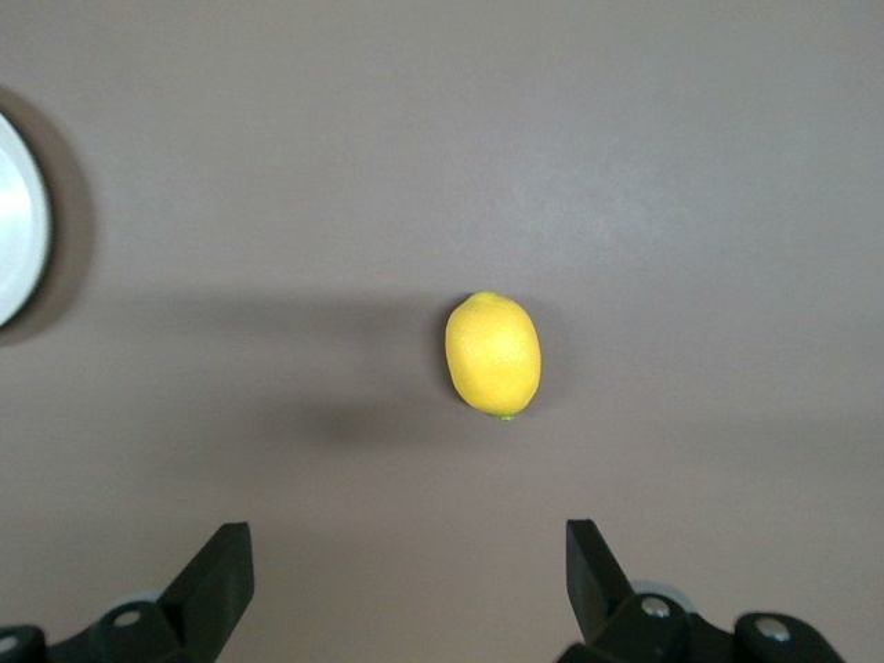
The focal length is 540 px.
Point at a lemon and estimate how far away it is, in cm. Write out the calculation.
Location: (491, 355)
Edge pixels: (493, 292), (493, 415)
Span in pixels = 415 - 292 = 123 px
True span ~ 8.3 cm
Depth = focal length * true span / span in pixels = 540 * 8.3 / 123 = 36.4 cm
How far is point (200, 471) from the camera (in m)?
0.427
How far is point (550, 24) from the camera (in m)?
0.367
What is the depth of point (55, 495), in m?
0.435
